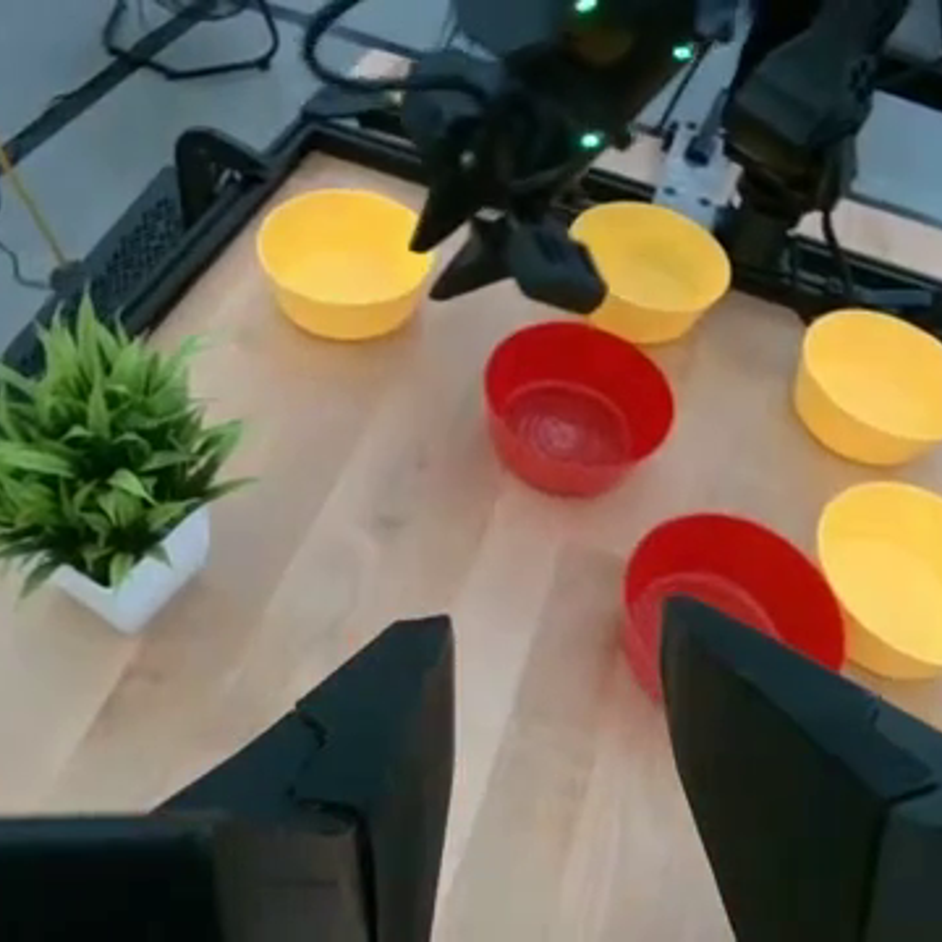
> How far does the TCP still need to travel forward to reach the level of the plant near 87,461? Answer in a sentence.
In the gripper's forward direction, the gap from the tips to the plant near 87,461 measures 22.7 cm.
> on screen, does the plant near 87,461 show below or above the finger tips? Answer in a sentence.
In the image, the plant near 87,461 is above the finger tips.
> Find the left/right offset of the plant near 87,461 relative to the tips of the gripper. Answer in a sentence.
To line the gripper up with the plant near 87,461, it needs to move 16.6 cm to the left.
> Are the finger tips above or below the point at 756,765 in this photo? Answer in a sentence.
In the photo, the finger tips are above the point at 756,765.
